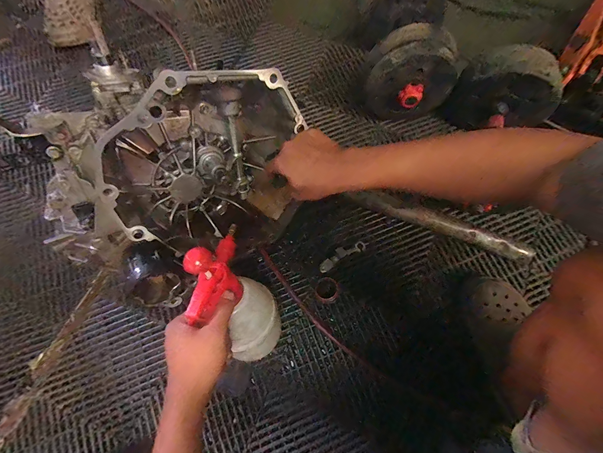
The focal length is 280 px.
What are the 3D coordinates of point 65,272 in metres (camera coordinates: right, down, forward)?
(-0.498, 0.097, 0.600)

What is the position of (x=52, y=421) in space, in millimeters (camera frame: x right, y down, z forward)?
(-452, 354, 515)

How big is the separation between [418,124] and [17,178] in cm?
93.2

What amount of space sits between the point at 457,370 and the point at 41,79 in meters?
1.15

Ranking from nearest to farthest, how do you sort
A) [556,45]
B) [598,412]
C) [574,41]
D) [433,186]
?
[598,412], [433,186], [574,41], [556,45]

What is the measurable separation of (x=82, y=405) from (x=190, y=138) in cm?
52.5

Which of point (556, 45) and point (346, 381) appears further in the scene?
point (556, 45)

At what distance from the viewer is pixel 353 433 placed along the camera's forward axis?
499 mm

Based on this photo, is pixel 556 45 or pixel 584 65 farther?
pixel 556 45

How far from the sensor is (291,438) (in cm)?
50.6

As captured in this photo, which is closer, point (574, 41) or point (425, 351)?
point (425, 351)

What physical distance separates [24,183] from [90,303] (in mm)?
326

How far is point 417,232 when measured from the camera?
0.60m

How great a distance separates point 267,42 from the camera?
0.74 meters

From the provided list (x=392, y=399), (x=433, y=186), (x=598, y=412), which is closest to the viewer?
(x=598, y=412)

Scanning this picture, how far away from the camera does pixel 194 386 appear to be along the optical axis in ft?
0.94

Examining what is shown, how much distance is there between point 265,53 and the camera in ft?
2.41

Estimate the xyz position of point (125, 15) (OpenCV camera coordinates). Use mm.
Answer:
(-479, -574, 772)

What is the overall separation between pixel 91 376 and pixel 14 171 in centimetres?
49.6

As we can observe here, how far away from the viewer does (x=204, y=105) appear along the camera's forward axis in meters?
0.45

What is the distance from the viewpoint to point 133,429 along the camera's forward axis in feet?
1.67

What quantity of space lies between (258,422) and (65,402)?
0.36 m

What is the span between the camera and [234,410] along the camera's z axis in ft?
1.71
